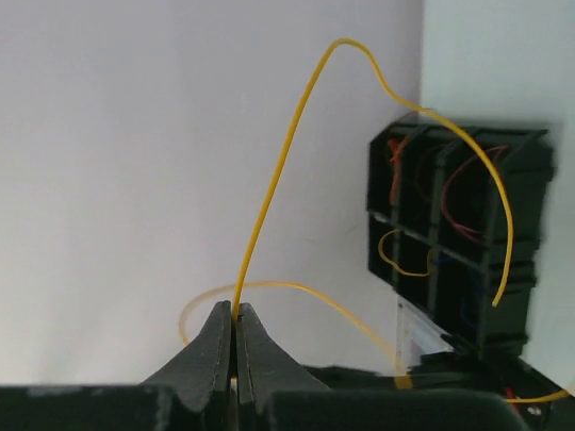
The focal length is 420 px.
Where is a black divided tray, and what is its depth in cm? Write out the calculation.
Pixel: (445, 187)
Opposite edges: (453, 335), (462, 141)
Size in pixels = sqrt((462 - 453)**2 + (335 - 141)**2) = 194 px
Physical size ~ 30.6 cm
Depth = focal length * physical size / size in pixels = 420 * 30.6 / 194 = 66.2 cm
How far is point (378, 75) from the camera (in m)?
0.791
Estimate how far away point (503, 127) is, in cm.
57.7
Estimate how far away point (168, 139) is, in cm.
77.0
